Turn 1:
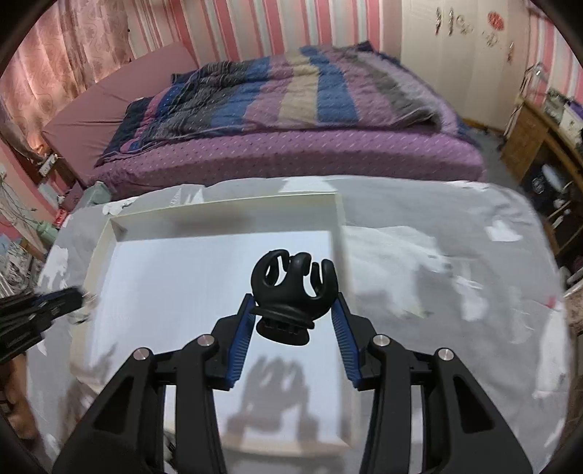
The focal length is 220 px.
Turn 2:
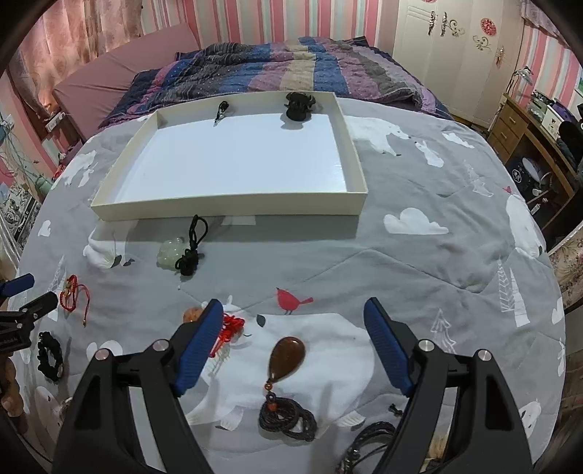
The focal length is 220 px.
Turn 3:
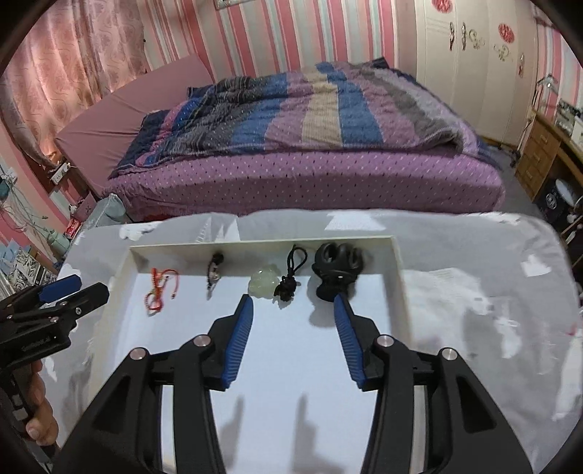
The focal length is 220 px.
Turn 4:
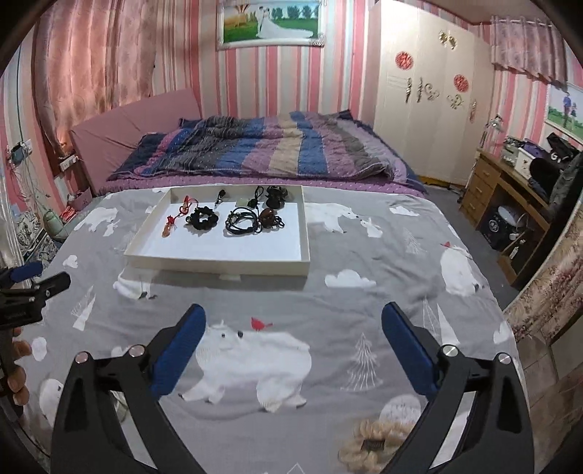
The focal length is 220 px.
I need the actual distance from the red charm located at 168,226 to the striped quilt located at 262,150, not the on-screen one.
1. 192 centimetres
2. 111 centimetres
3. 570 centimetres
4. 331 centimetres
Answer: 2. 111 centimetres
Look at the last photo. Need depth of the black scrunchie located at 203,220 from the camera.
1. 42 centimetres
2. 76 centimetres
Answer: 1. 42 centimetres
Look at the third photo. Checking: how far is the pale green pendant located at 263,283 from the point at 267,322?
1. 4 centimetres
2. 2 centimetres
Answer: 1. 4 centimetres
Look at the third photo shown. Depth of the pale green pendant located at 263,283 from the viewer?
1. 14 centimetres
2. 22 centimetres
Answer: 2. 22 centimetres
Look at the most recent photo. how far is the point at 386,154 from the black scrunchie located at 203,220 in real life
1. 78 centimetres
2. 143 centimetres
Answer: 2. 143 centimetres
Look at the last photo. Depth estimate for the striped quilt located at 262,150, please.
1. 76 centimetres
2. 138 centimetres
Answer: 2. 138 centimetres
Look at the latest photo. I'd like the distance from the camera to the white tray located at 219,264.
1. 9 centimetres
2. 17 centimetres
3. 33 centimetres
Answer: 3. 33 centimetres
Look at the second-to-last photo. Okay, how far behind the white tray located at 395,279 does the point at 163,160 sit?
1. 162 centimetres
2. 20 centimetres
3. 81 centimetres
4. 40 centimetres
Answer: 3. 81 centimetres
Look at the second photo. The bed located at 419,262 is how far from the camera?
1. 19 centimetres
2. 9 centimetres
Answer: 1. 19 centimetres
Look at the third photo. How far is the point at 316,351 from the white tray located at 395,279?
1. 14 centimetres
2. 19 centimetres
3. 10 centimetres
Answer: 3. 10 centimetres
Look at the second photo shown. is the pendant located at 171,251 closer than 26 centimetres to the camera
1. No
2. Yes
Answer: 2. Yes
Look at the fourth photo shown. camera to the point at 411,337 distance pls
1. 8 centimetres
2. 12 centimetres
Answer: 1. 8 centimetres
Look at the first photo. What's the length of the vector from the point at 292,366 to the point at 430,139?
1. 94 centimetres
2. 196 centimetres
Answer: 1. 94 centimetres
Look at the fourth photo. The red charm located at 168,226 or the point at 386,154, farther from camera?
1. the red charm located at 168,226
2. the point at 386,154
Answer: 2. the point at 386,154
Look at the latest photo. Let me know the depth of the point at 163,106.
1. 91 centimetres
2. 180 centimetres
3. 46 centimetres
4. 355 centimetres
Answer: 2. 180 centimetres
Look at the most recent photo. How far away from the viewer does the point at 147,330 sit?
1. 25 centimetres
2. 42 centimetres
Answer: 1. 25 centimetres
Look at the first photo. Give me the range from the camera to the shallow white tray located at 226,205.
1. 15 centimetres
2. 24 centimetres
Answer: 2. 24 centimetres
